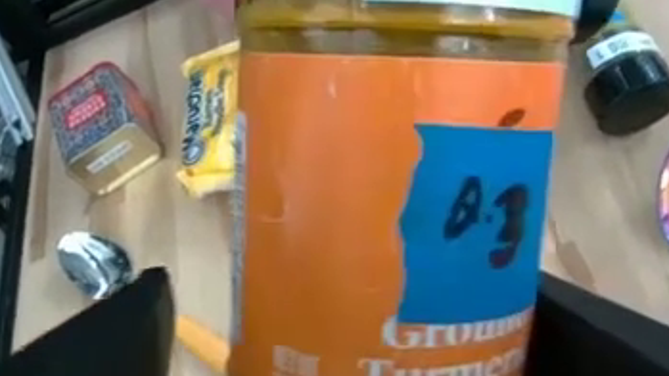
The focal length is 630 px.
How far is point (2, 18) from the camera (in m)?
0.581
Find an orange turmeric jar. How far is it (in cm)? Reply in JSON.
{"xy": [401, 200], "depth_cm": 7.3}
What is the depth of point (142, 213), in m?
0.468
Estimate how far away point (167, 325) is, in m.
0.100
